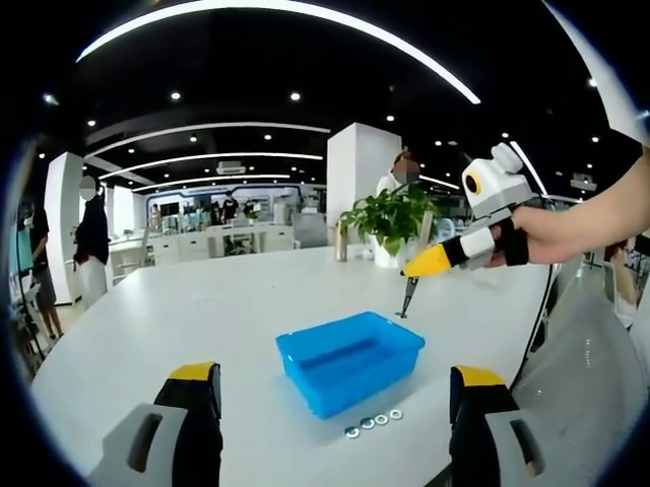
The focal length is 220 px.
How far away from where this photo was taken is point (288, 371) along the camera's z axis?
247 millimetres

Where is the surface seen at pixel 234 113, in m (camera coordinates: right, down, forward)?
(-1.546, -2.247, 2.330)

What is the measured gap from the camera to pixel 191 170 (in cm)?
401.1

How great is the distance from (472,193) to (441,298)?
0.381 meters

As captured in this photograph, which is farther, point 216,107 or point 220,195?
point 220,195

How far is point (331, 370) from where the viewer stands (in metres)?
0.277

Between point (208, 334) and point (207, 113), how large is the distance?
11.059 ft

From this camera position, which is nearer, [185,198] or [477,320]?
[477,320]

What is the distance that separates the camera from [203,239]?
83.03 inches

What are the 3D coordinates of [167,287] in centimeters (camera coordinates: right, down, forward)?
(-58.0, 8.1, 55.6)

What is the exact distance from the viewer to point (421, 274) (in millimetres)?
202

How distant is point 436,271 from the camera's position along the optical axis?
0.636 ft

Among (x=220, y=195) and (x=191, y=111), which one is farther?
(x=220, y=195)

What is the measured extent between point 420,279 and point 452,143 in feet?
12.064

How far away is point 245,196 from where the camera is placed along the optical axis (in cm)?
463.4

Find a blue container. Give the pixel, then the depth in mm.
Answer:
(351, 357), 306 mm

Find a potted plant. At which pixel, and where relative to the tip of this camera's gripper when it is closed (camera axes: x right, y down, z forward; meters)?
(392, 218), offset (0.180, -0.210, 0.578)

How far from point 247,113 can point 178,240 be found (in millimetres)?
2110

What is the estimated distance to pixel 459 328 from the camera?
0.378 metres
